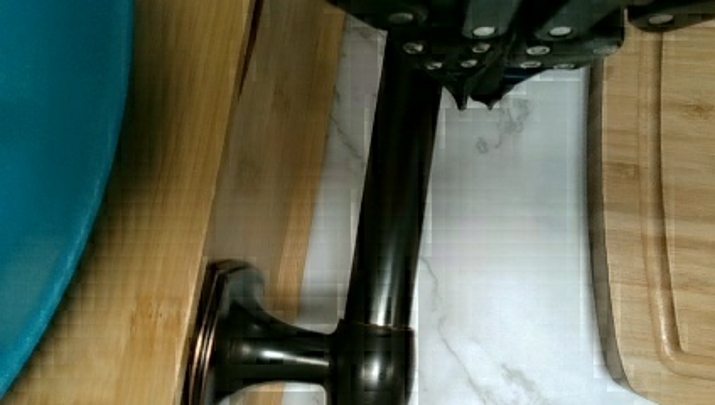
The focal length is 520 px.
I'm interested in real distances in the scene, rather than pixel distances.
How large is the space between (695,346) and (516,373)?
0.07 meters

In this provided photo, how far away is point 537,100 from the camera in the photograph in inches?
9.36

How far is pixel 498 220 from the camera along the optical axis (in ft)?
0.76

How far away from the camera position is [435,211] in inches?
9.20

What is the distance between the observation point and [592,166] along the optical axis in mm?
228

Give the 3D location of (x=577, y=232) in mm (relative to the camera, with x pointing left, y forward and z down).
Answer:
(-92, 227, 15)

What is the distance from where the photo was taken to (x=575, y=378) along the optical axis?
0.22 metres

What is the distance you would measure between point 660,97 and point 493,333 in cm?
12.6

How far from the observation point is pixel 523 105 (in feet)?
0.78

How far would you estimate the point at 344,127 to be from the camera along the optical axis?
9.53 inches

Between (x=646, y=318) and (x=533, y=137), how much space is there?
0.09 metres

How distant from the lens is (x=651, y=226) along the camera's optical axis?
0.22 m

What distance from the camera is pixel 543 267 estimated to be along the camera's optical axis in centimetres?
22.6

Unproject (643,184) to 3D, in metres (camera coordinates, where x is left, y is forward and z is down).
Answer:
(-0.118, 0.223, -0.005)

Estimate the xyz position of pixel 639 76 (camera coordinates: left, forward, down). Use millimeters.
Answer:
(-121, 230, -53)

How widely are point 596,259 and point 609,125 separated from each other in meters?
0.06

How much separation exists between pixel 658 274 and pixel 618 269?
0.02 metres
